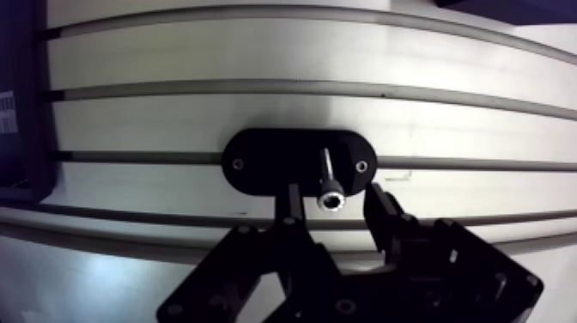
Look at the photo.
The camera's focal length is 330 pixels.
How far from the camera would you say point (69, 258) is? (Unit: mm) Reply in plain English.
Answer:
Point (69, 258) has a depth from the camera of 247 mm.
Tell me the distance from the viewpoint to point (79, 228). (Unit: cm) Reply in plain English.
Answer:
From the lens, point (79, 228) is about 25.2 cm away.
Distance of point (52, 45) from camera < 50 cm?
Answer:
yes
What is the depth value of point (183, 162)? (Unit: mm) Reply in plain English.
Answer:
Point (183, 162) appears at a camera distance of 231 mm.
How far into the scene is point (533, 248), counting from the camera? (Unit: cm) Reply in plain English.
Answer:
Point (533, 248) is at a depth of 24.3 cm.
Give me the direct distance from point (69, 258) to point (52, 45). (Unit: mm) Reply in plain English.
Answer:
The distance separating point (69, 258) and point (52, 45) is roughly 183 mm.
